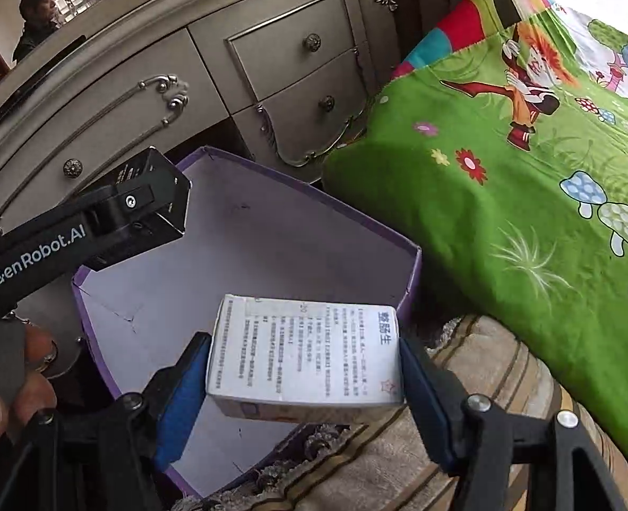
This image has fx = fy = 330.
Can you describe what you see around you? I see a small white box with printed text in front of an open, purple-edged box or tray. Behind that is a grey cabinet with ornate trim and knobs, and on the right is a bright green cloth printed with flowers, mushrooms and a cartoon figure. Striped fabric lies along the bottom, and part of a person is visible in the top left corner.
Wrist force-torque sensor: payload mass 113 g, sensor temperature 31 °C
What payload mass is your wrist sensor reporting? 113 g
what's the real distance pixel (318, 204) to the striped cushion at (407, 478)
Roughly is fine. Reply in plain English. I get 229 millimeters.
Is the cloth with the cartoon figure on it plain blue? No, it is mostly bright green.
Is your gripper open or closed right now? Its jaws are apart, closed only as far as the white box held between them.
Judging by depth only, is pixel (536, 299) nearer to the viewer than the striped cushion at (407, 478)? no
